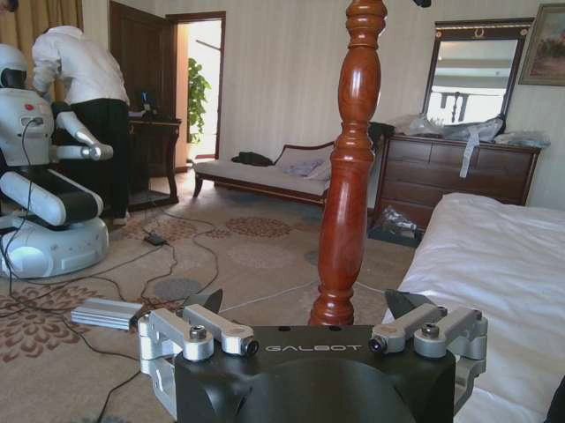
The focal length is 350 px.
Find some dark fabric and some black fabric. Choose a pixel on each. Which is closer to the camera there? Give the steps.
Dark fabric: pixel (102, 115), depth ≈ 226.6 cm
Black fabric: pixel (248, 158), depth ≈ 401.2 cm
Compare the depths: 226.6 < 401.2
Closer: dark fabric
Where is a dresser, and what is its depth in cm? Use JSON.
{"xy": [420, 167], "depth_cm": 299.9}
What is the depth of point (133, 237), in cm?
241.1
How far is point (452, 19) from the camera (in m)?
3.078
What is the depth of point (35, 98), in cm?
184.7
